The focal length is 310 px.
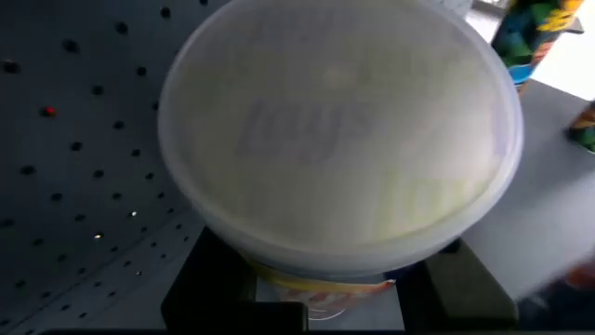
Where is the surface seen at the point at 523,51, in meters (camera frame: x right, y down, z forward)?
(0.264, -0.141, 0.351)

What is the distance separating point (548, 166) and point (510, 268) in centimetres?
16.7

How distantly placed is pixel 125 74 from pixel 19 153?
2.96 inches

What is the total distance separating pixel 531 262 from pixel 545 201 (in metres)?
0.088

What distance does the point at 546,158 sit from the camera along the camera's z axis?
374mm

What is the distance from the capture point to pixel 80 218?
223 mm

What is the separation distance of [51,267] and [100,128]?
0.115 metres

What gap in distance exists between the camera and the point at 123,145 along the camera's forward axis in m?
0.217

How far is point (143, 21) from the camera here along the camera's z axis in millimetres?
188

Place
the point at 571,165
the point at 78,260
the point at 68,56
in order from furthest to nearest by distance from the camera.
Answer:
1. the point at 571,165
2. the point at 78,260
3. the point at 68,56

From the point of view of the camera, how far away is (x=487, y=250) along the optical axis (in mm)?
294

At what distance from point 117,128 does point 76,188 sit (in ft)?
0.165

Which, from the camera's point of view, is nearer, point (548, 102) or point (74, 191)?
point (74, 191)

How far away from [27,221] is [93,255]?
5.9cm

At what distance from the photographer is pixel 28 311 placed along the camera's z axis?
231 millimetres

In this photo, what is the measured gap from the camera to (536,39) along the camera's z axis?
13.36 inches

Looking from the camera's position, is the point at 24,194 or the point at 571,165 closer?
the point at 24,194

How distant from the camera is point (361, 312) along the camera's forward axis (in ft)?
0.855

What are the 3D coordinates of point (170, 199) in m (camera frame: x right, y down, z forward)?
(-0.113, 0.024, 0.270)

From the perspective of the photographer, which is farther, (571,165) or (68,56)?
(571,165)

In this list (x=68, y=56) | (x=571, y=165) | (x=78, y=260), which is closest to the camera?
(x=68, y=56)

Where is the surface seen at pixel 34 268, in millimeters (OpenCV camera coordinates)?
(-189, 68, 217)

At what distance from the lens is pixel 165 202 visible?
0.880ft
